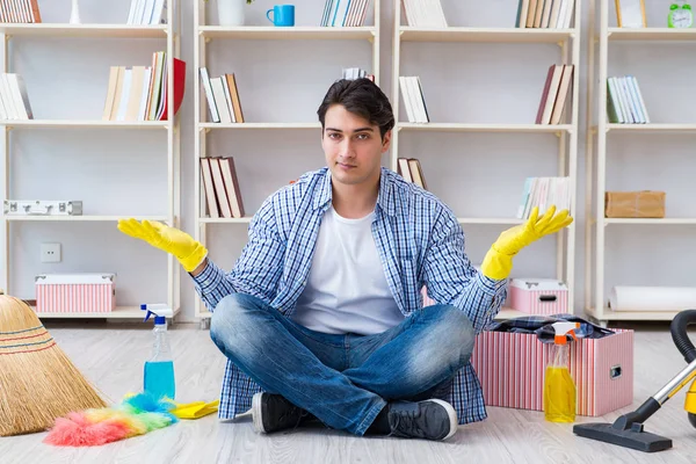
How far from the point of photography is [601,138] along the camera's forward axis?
4000 millimetres

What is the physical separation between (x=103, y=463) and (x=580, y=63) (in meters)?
3.11

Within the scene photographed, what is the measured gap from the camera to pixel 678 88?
4.28 m

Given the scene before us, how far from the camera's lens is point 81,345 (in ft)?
11.7

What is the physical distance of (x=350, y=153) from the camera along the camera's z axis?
2213mm

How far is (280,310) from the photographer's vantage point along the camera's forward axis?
2.28 m

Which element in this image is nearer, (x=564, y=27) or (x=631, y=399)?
(x=631, y=399)

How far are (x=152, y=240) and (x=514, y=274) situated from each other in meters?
2.57

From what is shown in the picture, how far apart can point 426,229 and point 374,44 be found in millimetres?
1954

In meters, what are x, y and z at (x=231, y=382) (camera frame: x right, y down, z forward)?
(-0.29, 0.37, 2.27)

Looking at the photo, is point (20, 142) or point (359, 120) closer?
point (359, 120)

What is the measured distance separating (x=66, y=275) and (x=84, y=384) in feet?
5.98

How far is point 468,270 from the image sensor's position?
7.40 feet

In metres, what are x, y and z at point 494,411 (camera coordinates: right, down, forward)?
(0.39, 0.48, 2.46)

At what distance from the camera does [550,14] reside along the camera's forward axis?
4023mm

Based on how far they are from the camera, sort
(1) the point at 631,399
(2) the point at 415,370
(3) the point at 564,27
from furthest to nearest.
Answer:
(3) the point at 564,27, (1) the point at 631,399, (2) the point at 415,370

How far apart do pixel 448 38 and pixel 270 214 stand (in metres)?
2.11

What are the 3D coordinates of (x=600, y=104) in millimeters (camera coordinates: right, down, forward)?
(1099, -553, 4012)

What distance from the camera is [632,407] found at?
101 inches

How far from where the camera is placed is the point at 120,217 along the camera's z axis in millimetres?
4004

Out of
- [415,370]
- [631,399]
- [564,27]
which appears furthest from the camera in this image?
[564,27]

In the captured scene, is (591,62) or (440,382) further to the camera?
(591,62)

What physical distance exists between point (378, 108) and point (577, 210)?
2290 millimetres
